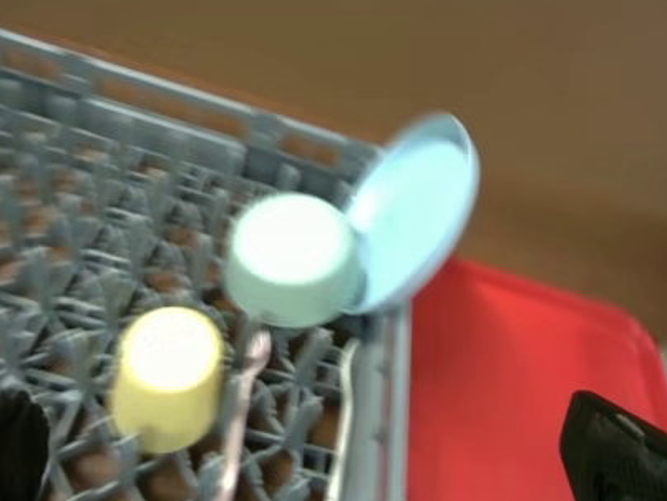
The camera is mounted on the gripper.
Prompt: For the white utensil at (238,430), what's the left/right correction for the gripper in cm?
Response: Left 4.7 centimeters

Prompt: Depth reading at the white utensil at (238,430) in cm?
Response: 38.1 centimeters

